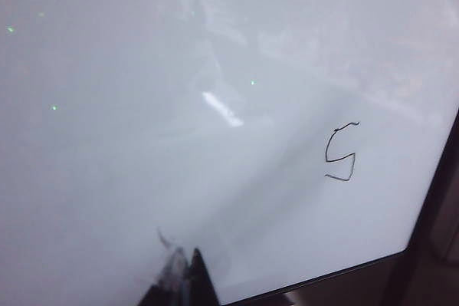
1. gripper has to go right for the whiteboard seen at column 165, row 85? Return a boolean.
false
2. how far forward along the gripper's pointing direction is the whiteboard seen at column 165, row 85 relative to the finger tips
31.2 cm
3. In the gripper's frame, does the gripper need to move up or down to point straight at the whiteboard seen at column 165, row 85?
down
